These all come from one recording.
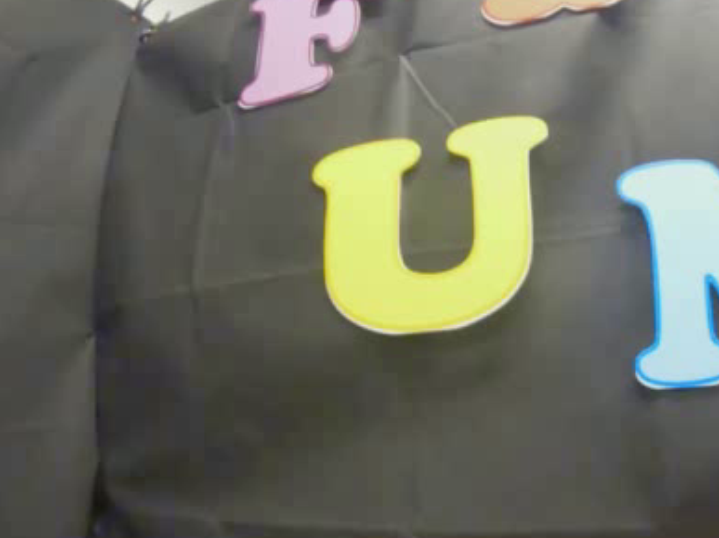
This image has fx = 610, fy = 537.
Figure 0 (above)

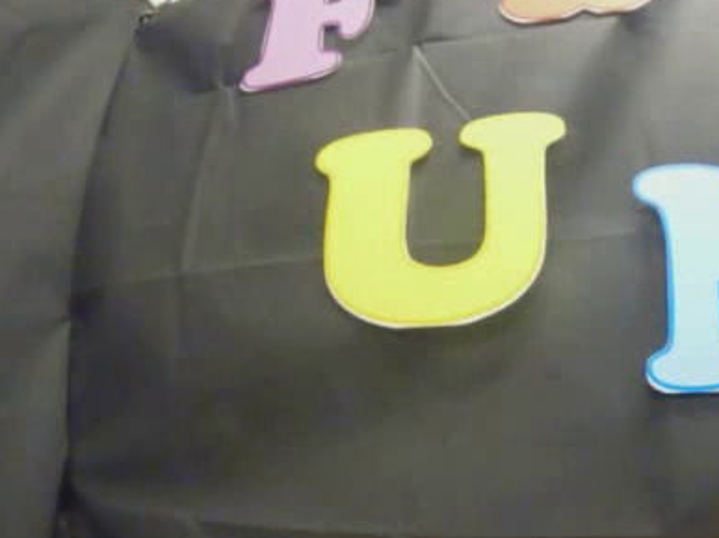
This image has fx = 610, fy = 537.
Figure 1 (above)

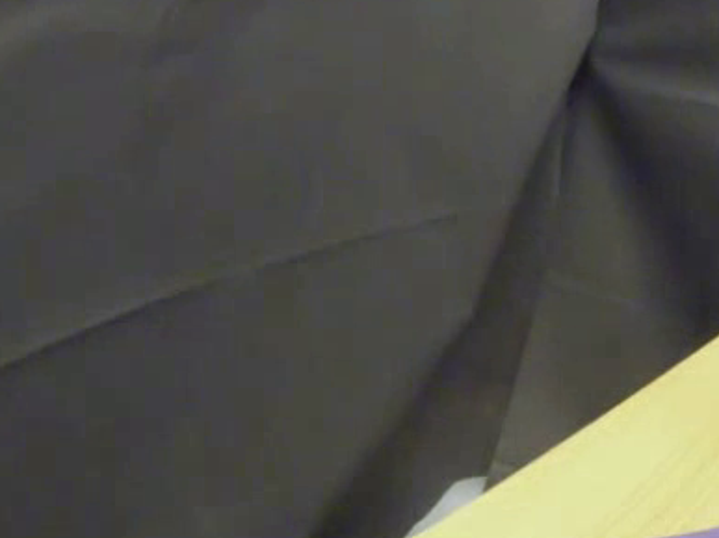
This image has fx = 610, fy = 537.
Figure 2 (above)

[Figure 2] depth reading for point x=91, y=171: 489 millimetres.
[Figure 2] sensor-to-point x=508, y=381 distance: 943 millimetres.
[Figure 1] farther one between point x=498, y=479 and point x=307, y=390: Point x=307, y=390.
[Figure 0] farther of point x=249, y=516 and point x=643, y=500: Point x=249, y=516.
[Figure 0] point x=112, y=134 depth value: 1349 millimetres.
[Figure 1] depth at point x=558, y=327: 744 millimetres.
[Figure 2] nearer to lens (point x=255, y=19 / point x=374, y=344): Point x=255, y=19.
